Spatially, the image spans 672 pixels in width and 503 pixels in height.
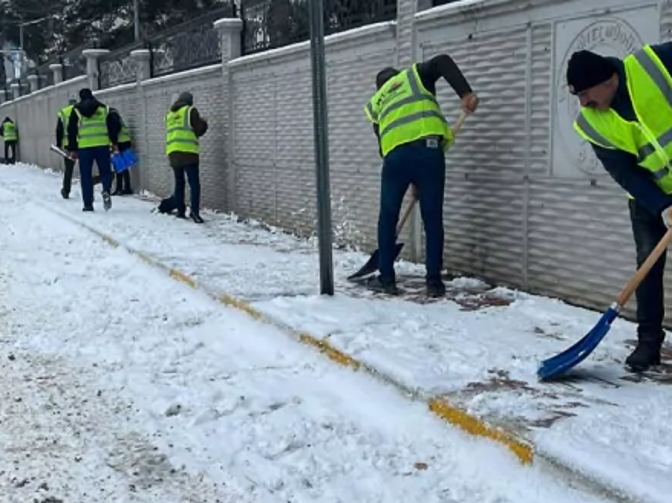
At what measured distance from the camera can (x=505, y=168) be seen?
7112mm

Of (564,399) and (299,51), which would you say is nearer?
(564,399)

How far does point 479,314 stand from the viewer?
6445 mm

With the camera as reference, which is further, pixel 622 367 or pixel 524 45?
pixel 524 45

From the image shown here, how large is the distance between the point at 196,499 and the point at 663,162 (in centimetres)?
268

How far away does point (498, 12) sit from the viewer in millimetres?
7056

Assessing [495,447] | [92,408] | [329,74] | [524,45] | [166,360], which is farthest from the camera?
[329,74]

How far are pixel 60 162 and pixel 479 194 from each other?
21202 mm

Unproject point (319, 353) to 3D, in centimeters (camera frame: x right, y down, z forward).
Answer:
(-10, 60, 567)

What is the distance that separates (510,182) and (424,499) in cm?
382

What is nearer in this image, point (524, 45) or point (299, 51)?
point (524, 45)

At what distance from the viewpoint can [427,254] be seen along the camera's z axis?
23.2 feet

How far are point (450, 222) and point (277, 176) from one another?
392 cm

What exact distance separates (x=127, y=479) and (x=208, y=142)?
10254 mm

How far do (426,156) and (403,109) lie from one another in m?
0.38

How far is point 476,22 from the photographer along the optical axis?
7290 millimetres

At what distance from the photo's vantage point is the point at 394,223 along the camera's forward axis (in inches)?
286

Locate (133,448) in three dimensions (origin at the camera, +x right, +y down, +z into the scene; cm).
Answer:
(-90, 88, 423)

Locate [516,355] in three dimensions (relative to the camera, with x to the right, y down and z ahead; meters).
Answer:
(0.98, 0.57, 5.33)

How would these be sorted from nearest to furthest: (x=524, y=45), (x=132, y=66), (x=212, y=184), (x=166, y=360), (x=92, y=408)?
(x=92, y=408)
(x=166, y=360)
(x=524, y=45)
(x=212, y=184)
(x=132, y=66)

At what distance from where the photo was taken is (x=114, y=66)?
1976 centimetres

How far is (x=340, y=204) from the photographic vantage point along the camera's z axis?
9.66 meters

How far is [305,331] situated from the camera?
595 cm
